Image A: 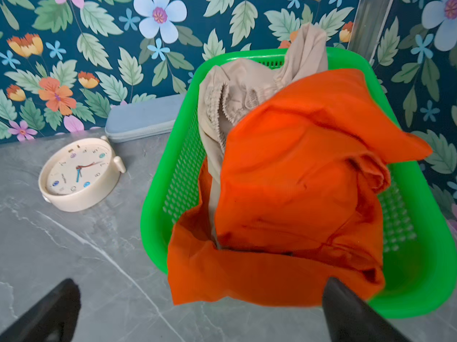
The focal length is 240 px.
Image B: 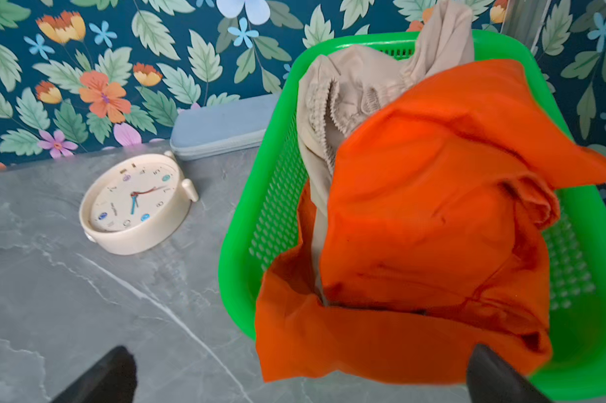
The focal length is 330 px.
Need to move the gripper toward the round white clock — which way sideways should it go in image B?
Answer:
left
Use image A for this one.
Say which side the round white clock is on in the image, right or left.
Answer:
left
